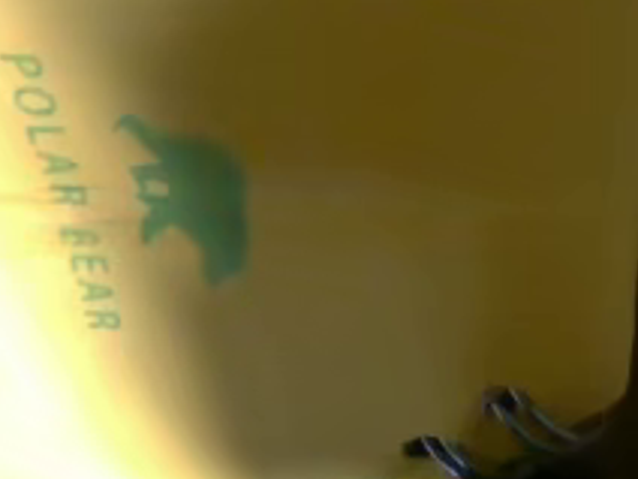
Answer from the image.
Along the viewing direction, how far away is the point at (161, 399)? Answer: I'd say 91 millimetres.
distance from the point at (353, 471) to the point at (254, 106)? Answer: They're about 37 millimetres apart.
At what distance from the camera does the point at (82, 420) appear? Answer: 92 millimetres, roughly.
